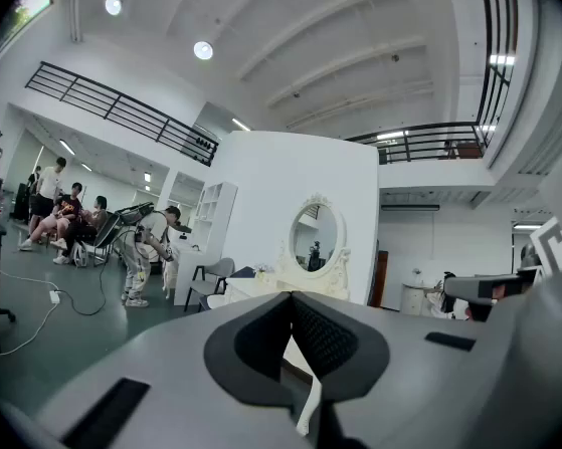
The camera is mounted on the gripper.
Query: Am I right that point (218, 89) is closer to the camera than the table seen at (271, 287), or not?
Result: no
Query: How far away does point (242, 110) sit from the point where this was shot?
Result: 4.50 meters
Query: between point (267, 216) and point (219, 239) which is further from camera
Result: point (219, 239)
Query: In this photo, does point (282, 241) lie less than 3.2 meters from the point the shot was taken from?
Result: yes
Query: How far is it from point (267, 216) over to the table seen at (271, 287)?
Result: 0.80 meters
